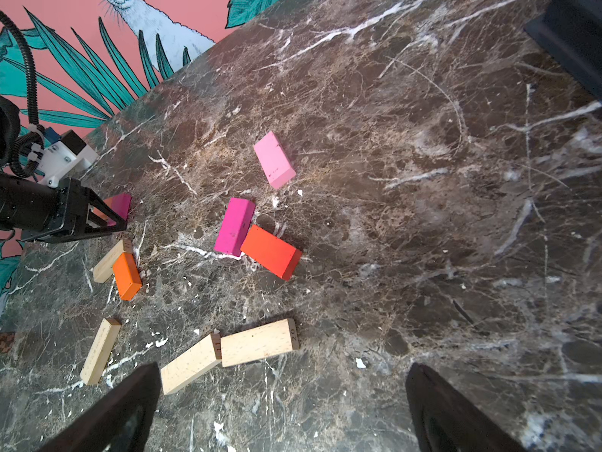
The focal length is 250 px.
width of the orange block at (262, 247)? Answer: Approximately 2.9 cm
